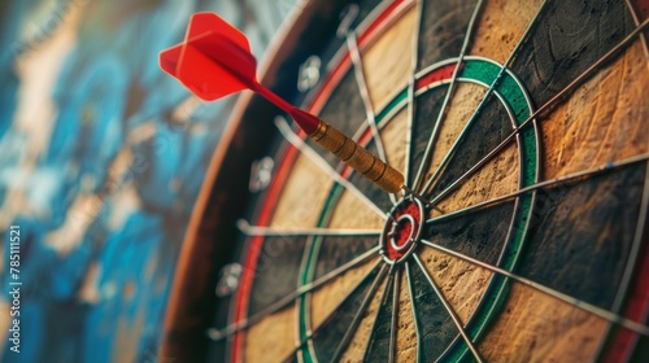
In the real scene, the red dart located at <235, 70> and the metal dart barrel located at <358, 157> are separated by 7.1 centimetres, point to point.
Based on the photo, the length of the metal dart barrel located at <358, 157> is estimated at 4.8 centimetres.
